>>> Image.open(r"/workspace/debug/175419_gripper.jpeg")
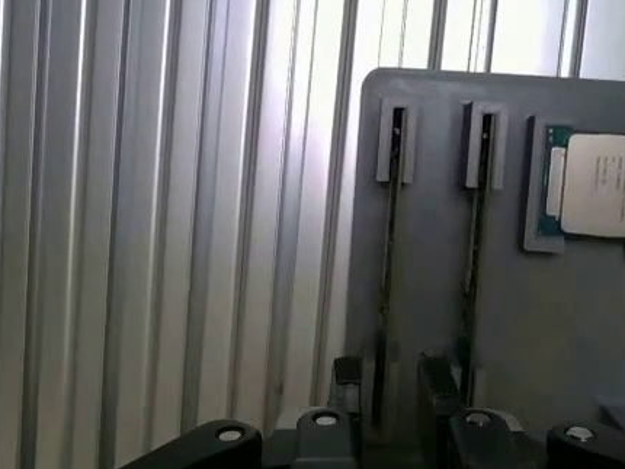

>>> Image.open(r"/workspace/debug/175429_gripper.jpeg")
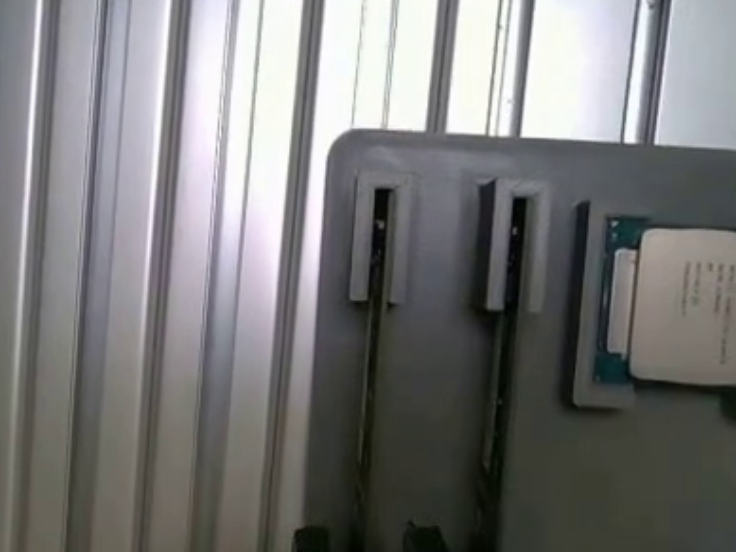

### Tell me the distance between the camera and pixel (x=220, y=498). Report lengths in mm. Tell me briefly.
The camera is 227 millimeters from pixel (x=220, y=498).

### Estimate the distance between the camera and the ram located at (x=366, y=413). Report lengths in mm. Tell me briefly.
Roughly 219 millimeters.

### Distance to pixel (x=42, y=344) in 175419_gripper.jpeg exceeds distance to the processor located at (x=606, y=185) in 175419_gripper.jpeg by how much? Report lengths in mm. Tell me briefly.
Depth difference is 58 millimeters.

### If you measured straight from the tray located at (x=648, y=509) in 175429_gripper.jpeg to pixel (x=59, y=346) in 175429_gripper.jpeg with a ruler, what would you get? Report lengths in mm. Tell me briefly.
My estimate is 185 millimeters.

